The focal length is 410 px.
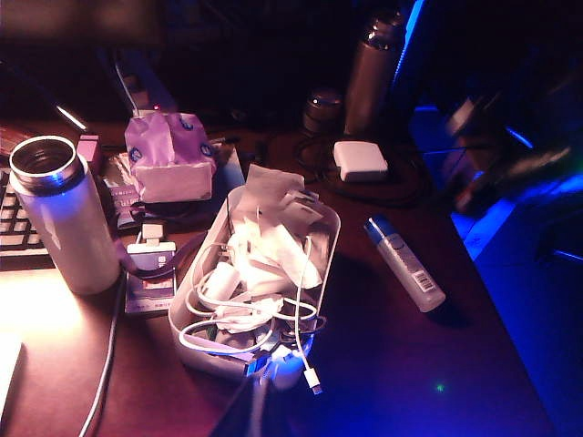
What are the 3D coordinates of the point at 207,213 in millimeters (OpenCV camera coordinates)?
(-136, -9, 613)

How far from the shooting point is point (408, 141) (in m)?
0.799

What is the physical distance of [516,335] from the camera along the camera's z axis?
1.400 metres

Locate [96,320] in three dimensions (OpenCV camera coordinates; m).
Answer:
(-0.241, 0.121, 0.494)

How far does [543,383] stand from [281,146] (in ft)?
3.849

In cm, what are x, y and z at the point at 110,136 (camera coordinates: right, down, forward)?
(-32.3, -14.3, 71.2)

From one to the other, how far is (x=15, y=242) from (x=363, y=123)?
56.4 cm

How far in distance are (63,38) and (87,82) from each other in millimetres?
188

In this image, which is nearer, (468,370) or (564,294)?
(468,370)

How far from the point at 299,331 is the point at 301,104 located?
532mm

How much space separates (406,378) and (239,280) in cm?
23.2

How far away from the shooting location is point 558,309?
4.877 ft

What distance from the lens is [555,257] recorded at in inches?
64.02

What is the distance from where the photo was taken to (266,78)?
34.06 inches

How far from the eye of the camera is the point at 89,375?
0.453m

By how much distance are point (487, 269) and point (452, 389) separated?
119.0cm

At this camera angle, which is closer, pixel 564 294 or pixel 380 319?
pixel 380 319

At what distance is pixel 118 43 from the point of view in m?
0.626

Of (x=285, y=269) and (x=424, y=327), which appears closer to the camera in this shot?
(x=285, y=269)

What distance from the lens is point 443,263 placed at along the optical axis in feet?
2.029

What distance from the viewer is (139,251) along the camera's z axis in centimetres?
55.5

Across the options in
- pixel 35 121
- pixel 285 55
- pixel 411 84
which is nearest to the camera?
pixel 35 121

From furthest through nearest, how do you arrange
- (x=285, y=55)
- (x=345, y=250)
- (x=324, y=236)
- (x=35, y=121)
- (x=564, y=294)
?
(x=564, y=294) > (x=285, y=55) > (x=35, y=121) > (x=345, y=250) > (x=324, y=236)
